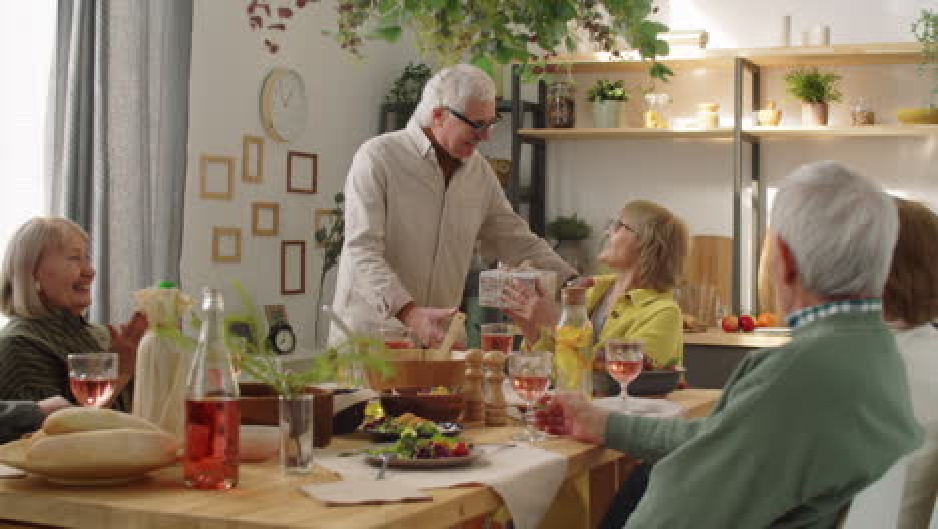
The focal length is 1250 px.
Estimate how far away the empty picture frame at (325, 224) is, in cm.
600.8
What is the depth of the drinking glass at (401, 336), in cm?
281.2
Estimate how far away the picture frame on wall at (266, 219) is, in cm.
565.6
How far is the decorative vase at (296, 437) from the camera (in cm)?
198.7
